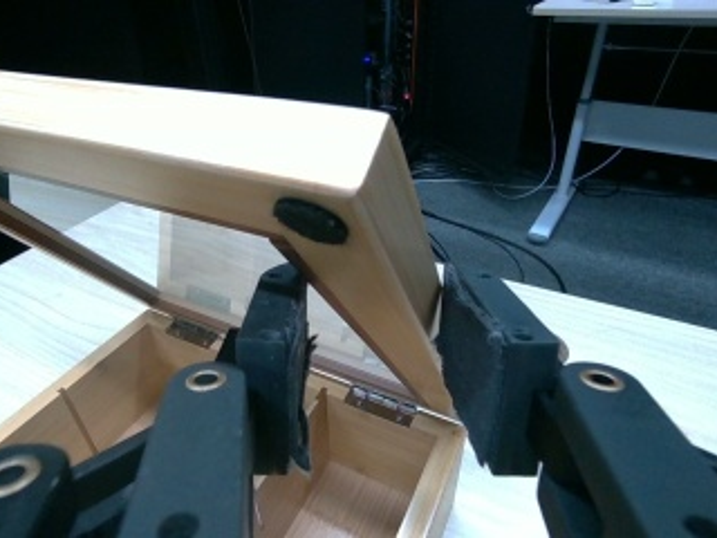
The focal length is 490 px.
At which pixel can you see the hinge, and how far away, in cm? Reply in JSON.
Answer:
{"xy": [382, 404], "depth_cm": 26.6}

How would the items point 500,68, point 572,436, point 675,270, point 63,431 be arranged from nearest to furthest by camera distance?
point 572,436 < point 63,431 < point 675,270 < point 500,68

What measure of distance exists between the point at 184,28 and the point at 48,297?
1.223 metres

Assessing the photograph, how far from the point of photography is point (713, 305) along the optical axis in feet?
4.810

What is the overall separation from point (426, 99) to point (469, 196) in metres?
0.461

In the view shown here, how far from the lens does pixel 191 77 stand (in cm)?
149.7

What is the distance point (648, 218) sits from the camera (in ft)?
6.187

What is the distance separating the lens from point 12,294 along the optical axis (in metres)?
0.469

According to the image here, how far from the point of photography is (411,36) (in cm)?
193.4

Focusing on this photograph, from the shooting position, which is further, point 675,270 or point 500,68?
point 500,68

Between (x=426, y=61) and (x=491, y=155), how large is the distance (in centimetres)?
47.0

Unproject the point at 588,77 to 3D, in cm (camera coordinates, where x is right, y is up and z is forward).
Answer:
(76.3, 63.9, 165.7)

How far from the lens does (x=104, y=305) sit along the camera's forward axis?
0.454m

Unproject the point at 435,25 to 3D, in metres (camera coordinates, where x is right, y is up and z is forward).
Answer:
(0.298, 0.948, 1.909)

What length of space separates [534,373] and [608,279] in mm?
1686

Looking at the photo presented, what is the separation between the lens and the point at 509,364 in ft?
0.241

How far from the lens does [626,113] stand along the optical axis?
1.730 meters

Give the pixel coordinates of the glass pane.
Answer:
[193, 263]

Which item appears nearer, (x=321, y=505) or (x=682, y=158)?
(x=321, y=505)
